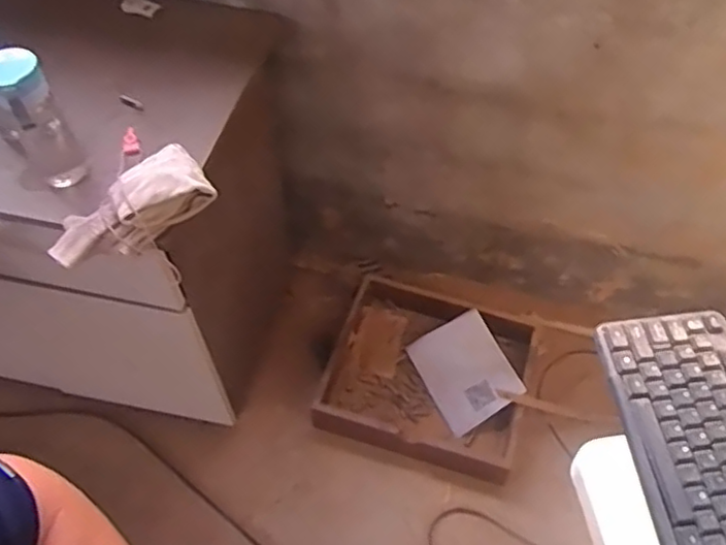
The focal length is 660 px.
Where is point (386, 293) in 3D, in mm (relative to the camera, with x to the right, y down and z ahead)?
(62, 55, 1739)

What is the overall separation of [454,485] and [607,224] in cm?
71.1

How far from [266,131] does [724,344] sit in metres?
1.091

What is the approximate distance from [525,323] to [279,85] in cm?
85.3

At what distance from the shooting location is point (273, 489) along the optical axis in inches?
60.38

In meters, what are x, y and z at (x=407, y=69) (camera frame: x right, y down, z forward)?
(0.089, -0.399, 1.301)

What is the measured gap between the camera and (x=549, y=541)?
1450mm

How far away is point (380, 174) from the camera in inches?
61.12

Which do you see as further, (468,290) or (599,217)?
(468,290)

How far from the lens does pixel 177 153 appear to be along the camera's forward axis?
0.977 metres

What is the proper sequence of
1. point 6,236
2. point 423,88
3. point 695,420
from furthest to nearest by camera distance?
1. point 423,88
2. point 6,236
3. point 695,420

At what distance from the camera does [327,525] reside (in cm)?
148.4

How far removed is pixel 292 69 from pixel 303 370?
0.713m

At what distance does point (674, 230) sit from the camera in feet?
4.742

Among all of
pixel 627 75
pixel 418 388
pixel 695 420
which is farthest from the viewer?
pixel 418 388

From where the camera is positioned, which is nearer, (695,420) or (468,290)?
(695,420)

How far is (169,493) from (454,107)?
107.5cm

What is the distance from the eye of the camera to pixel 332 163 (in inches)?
61.00

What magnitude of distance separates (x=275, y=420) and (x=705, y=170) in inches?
43.03

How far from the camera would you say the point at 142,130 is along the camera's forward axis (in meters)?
1.080

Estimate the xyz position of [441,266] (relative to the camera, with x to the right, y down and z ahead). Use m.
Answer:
(0.213, -0.015, 1.770)

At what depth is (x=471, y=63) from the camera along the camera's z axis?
125.5cm

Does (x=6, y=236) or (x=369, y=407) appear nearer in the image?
(x=6, y=236)
